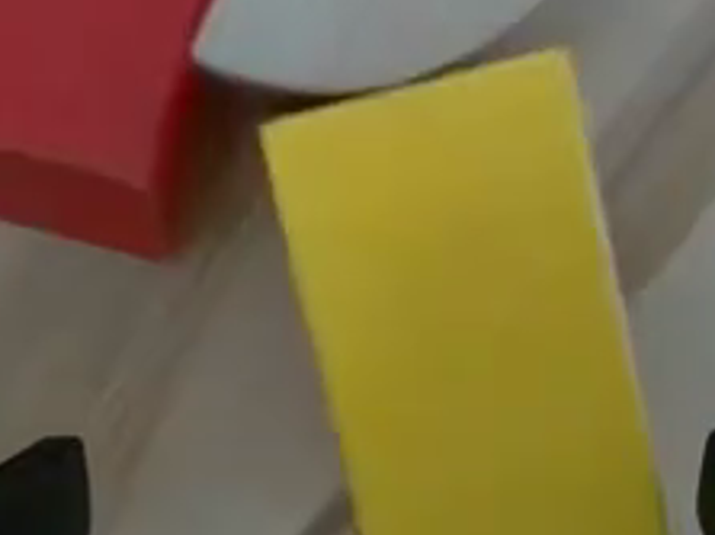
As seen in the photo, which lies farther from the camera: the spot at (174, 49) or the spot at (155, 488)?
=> spot at (155, 488)
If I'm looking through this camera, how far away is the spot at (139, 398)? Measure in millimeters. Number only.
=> 132
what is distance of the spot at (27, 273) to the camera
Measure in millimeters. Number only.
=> 128
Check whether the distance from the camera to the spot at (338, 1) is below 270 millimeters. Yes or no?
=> Yes
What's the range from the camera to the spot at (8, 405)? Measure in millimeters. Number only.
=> 130
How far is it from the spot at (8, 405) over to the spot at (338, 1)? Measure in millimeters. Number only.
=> 66
